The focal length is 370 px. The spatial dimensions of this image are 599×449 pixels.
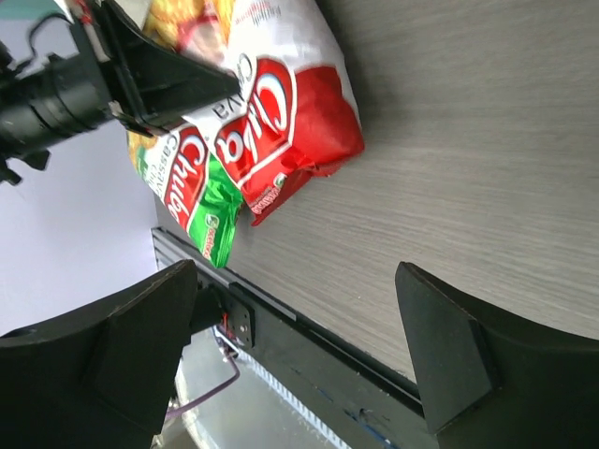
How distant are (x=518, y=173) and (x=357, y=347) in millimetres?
229

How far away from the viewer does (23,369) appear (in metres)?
0.060

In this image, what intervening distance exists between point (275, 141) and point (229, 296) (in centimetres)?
32.9

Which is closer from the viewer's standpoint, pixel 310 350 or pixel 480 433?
pixel 480 433

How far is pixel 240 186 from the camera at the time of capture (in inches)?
12.78

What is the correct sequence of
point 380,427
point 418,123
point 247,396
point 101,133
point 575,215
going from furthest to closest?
point 101,133
point 247,396
point 380,427
point 418,123
point 575,215

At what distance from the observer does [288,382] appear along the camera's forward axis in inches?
19.08

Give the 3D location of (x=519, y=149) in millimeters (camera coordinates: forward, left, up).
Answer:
(210, -127, 43)

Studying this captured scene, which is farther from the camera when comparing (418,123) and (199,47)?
(199,47)

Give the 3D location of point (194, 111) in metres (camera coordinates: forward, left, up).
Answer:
(0.309, 0.090, 0.095)

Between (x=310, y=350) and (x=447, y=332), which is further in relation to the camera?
(x=310, y=350)

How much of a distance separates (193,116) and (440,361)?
10.95 inches

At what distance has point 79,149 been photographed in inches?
26.32

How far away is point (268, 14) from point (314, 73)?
0.180 ft

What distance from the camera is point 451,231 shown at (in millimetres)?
255

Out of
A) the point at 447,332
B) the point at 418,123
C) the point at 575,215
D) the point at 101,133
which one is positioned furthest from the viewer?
the point at 101,133

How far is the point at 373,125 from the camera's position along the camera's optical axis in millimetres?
285

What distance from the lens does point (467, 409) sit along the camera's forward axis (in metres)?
0.087

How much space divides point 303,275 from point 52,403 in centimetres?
34.4

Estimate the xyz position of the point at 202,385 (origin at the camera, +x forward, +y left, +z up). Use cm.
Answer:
(80.3, 21.6, -35.6)

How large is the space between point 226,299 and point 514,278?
426 mm

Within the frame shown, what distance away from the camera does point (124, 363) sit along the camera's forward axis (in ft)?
0.298

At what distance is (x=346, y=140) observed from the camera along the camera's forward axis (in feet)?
0.797
